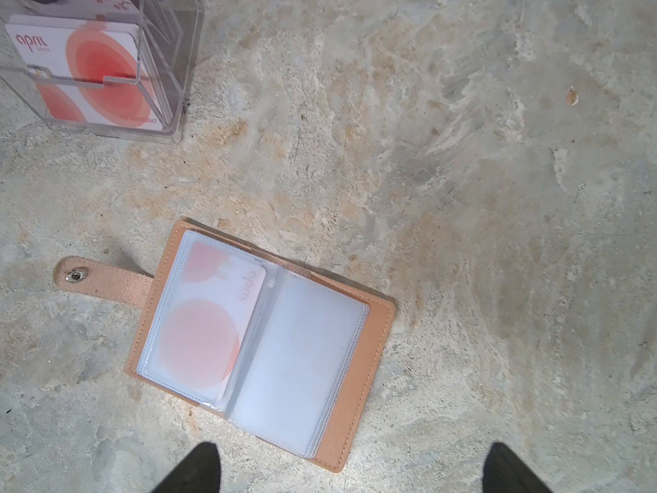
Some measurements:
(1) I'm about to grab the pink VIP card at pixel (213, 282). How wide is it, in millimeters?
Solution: 64
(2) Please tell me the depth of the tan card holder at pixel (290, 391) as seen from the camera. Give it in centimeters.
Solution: 23.0
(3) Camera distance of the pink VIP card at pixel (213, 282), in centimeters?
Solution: 24.0
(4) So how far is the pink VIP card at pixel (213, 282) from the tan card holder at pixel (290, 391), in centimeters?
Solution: 8.5
